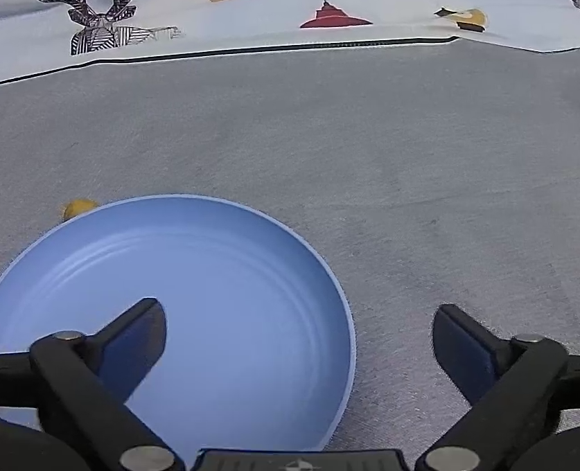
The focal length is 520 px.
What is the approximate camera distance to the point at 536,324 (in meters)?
0.271

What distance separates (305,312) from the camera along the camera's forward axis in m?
0.275

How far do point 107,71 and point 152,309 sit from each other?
38.6 cm

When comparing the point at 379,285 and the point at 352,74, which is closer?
the point at 379,285

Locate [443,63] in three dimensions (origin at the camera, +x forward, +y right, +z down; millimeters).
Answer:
(459, 147, -163)

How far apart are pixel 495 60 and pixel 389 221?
0.845 feet

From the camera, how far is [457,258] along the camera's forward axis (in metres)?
0.307

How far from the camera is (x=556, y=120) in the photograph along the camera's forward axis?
404 mm

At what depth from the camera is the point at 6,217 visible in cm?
33.2

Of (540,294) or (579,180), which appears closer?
(540,294)

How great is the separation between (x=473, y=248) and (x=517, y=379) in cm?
24.7

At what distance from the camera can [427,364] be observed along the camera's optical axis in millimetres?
259

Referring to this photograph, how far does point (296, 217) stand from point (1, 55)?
15.42 inches

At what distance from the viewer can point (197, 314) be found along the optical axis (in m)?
0.280

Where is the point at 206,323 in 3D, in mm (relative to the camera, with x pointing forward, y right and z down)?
(276, -46, 48)

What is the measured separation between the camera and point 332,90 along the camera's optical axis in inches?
16.83

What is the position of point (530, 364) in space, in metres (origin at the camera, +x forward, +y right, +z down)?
(0.082, 0.042, 0.024)

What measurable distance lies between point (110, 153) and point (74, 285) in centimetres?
12.8

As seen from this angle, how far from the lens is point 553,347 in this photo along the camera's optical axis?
8.8 centimetres

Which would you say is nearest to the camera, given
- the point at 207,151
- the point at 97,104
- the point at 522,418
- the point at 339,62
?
the point at 522,418

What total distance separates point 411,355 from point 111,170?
24.7cm

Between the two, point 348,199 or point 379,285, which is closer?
point 379,285

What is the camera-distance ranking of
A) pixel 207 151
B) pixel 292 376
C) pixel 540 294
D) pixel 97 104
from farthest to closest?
pixel 97 104
pixel 207 151
pixel 540 294
pixel 292 376
